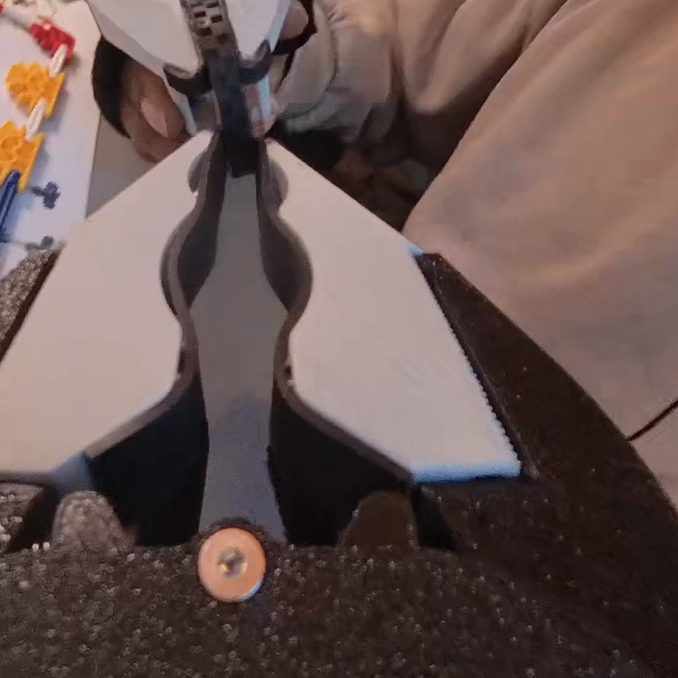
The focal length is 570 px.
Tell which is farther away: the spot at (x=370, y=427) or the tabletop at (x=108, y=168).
I'd go with the tabletop at (x=108, y=168).
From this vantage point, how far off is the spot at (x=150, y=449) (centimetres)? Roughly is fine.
I'd estimate 7 cm.
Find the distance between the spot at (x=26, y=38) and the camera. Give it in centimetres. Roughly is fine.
Roughly 25 cm from the viewpoint.
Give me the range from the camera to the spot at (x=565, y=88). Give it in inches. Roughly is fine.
I'd estimate 11 in.
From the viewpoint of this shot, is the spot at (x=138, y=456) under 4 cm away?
No
